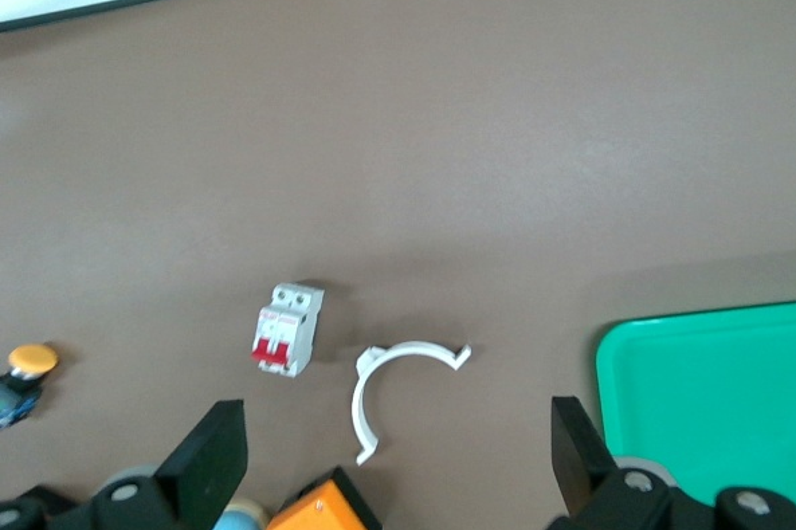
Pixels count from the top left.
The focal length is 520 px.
**Question:** How far ahead along the tool axis is the white curved clip from the TCP, in m?
**Answer:** The white curved clip is 0.323m ahead.

**Question:** How far is the green tray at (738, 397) from me, looking through this camera, in m?
**Answer:** Its depth is about 0.477m.

**Question:** left or right of the jaws: the green tray
**Answer:** Right for the green tray.

